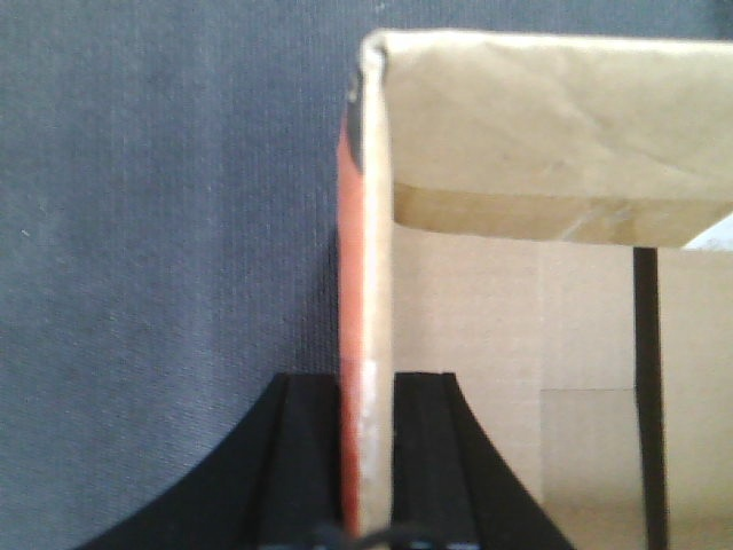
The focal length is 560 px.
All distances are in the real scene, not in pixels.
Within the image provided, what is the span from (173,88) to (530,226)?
0.528ft

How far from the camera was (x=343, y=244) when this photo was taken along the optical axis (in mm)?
103

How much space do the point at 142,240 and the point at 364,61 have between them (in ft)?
0.549

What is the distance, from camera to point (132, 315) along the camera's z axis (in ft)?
0.779

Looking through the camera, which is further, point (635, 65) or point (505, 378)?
point (505, 378)

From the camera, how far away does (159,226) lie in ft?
0.783

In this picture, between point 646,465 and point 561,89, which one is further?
point 646,465

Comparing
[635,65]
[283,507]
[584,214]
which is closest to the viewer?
[283,507]

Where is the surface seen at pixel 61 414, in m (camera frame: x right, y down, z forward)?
(-0.117, 0.067, 0.230)

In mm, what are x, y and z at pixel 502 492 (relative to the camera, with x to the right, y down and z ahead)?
(20, 33, 77)

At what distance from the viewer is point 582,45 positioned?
0.105m

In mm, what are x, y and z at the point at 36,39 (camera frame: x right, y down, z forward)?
(-131, -87, 237)

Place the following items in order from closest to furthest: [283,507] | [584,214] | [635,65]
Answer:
1. [283,507]
2. [635,65]
3. [584,214]

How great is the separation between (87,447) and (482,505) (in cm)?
20.5

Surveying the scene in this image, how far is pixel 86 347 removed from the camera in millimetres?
234

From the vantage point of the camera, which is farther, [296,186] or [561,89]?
[296,186]

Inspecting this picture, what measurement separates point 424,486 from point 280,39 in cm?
20.2

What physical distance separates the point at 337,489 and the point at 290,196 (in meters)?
0.173

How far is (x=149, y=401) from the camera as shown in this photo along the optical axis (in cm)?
23.6

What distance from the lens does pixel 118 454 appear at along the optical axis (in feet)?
0.760

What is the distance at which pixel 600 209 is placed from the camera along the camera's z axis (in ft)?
0.653

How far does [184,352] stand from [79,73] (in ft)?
0.415

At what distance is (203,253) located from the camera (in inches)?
9.48
